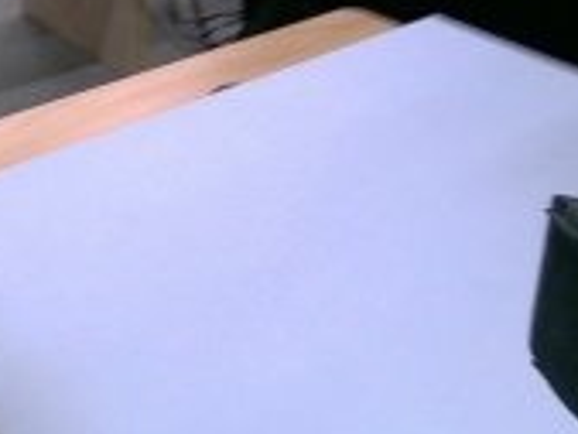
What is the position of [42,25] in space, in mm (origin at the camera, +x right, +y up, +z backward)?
(-722, 565, -2082)

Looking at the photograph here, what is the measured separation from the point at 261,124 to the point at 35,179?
0.581 feet

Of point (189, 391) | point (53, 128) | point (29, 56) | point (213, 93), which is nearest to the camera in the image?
point (189, 391)

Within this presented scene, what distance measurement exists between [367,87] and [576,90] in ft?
0.58

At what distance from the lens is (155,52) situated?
191.1 centimetres

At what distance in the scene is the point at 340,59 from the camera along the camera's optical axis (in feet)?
2.20

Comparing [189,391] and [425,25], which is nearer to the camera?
[189,391]

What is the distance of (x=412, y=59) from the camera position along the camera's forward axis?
0.68m

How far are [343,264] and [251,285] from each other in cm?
5.9

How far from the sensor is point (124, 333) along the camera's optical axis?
1.229ft

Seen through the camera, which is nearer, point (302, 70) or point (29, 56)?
point (302, 70)

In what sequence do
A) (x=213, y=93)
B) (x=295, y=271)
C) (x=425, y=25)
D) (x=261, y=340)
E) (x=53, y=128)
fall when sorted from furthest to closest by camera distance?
1. (x=425, y=25)
2. (x=213, y=93)
3. (x=53, y=128)
4. (x=295, y=271)
5. (x=261, y=340)

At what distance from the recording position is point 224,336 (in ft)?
1.26

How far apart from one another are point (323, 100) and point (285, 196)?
139 millimetres

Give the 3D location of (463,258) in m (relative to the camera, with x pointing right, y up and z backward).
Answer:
(0.100, -0.024, -0.464)

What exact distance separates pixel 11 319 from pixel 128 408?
84 mm

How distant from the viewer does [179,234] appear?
445mm

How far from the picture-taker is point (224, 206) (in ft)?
1.55

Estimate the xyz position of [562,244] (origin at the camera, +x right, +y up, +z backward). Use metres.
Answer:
(0.031, -0.003, -0.094)

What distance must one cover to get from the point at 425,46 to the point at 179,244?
1.244ft

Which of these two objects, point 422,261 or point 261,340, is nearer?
point 261,340

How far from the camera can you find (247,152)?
530mm

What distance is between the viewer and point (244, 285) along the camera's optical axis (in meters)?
0.42
